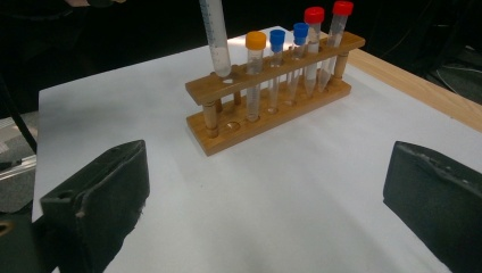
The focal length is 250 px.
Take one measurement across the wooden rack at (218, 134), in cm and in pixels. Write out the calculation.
Actual size: about 23.5 cm
Edge pixels: (187, 123), (346, 62)
Size in the image = sqrt((346 - 187)^2 + (123 - 62)^2) = 170 px
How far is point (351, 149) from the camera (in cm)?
29.9
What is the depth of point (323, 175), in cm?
27.3
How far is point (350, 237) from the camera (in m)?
0.223
